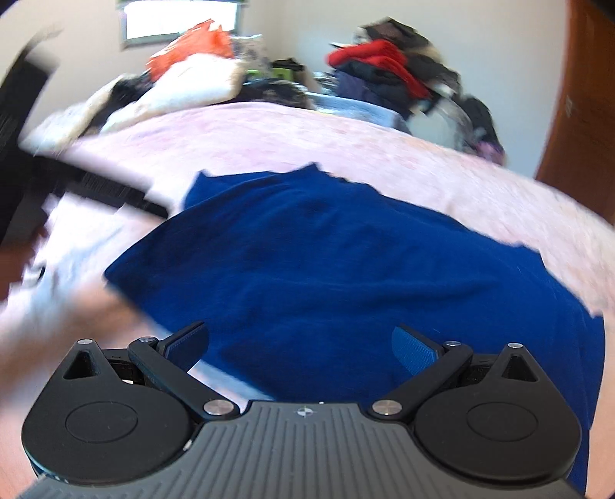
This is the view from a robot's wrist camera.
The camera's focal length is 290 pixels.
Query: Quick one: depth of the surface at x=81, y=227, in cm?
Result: About 26.6 centimeters
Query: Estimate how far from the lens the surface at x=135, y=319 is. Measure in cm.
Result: About 18.4 centimeters
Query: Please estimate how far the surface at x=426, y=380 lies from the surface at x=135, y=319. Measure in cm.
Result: About 19.7 centimeters
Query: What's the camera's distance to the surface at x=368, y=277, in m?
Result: About 0.224 meters
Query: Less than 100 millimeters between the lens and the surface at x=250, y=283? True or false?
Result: False
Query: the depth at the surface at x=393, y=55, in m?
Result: About 1.387 meters
